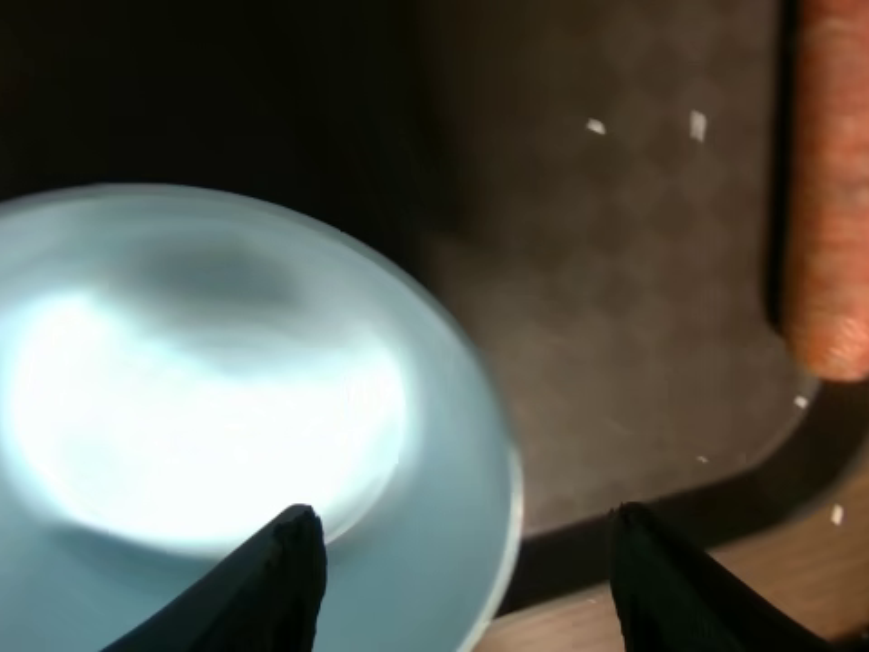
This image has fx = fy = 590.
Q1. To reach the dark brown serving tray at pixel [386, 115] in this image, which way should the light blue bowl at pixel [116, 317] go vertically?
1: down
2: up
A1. 2

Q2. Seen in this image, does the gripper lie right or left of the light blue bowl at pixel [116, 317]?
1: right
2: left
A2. 1

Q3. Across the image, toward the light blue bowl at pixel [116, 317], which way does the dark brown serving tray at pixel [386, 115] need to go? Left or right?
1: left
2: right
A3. 1

